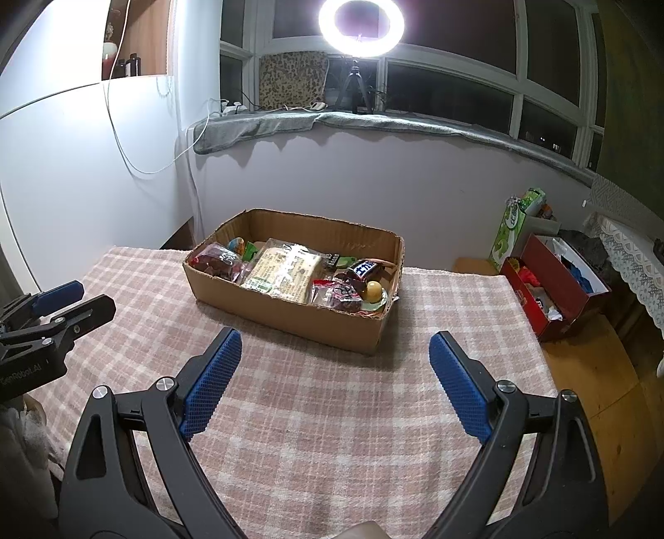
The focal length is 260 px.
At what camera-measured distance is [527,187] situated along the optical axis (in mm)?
669

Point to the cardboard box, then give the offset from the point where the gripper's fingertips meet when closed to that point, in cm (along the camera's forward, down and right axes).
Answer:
(286, 315), offset (13.0, 1.9, -4.9)

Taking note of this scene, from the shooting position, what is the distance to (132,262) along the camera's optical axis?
1.252ft

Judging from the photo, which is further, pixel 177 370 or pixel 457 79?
pixel 457 79

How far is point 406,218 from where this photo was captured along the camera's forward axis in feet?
2.584

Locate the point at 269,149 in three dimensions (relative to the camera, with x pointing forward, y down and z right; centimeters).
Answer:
(69.3, -33.3, -18.6)

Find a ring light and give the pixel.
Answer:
(361,25)

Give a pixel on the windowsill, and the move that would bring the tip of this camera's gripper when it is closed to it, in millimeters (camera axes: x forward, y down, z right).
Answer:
[373,122], offset (496, -421, 112)

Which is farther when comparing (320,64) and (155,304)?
(320,64)

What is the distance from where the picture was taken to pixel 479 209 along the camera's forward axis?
74.2 cm

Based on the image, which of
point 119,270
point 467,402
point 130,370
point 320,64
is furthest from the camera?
point 320,64

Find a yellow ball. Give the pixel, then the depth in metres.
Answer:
(373, 291), 0.310 metres

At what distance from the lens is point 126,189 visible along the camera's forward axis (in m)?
0.478

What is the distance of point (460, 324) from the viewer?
0.970 feet

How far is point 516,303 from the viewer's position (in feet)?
1.023

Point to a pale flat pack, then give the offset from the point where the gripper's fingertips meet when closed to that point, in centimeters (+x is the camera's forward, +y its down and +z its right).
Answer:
(286, 273), offset (18.0, -2.3, -5.7)

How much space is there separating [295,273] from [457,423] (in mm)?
251

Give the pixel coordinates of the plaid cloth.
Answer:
[324, 415]

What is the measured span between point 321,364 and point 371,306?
0.095 meters

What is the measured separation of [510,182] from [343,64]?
1009mm

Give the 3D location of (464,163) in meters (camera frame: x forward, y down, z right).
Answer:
(0.665, -0.299, 0.402)

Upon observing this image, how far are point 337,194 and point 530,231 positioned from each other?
0.652 meters

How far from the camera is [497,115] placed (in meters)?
1.135
